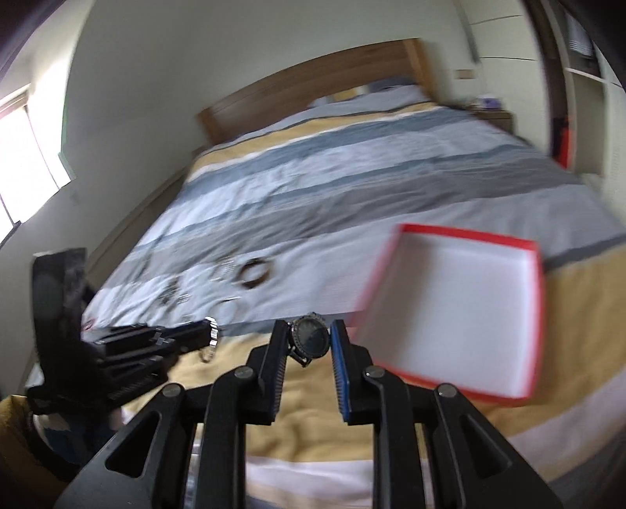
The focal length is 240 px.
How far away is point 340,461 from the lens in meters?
0.168

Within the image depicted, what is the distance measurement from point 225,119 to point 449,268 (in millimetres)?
1964

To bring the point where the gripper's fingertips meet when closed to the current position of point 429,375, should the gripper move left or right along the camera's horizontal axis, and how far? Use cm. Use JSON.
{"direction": "right", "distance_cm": 12.3}

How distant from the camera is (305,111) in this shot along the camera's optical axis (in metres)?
1.339

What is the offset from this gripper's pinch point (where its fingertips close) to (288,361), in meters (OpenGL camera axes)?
(-0.026, -0.081, -0.143)

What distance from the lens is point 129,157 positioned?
1.356m

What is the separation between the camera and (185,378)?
296 millimetres

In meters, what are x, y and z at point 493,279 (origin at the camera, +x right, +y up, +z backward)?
(0.236, -0.020, -0.242)

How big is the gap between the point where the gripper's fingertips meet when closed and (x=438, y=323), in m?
0.189

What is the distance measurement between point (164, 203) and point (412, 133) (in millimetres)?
1914

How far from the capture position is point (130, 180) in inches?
54.92

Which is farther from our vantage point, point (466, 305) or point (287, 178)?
point (287, 178)

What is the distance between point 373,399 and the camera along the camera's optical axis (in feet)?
0.219

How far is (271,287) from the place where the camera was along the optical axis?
1.278 feet

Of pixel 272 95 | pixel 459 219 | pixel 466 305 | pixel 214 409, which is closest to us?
pixel 214 409

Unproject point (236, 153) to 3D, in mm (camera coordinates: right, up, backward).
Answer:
(-463, 695, -1358)

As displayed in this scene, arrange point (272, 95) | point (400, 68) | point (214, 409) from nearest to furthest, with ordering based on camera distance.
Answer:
1. point (214, 409)
2. point (400, 68)
3. point (272, 95)

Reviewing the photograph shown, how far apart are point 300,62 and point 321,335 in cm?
188.0

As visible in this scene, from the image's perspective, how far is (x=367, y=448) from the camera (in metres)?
0.172

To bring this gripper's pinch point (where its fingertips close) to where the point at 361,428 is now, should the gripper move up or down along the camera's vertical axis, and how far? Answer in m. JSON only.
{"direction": "down", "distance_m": 0.124}

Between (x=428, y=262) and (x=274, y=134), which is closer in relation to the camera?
(x=428, y=262)

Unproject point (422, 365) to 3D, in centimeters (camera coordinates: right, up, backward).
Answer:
(12.0, -10.8, -21.8)

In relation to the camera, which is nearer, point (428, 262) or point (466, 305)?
point (466, 305)

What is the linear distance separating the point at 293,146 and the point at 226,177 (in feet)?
1.231

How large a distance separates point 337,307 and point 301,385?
11.3cm

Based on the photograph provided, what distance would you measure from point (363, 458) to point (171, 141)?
97.22 inches

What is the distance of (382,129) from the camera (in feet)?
2.906
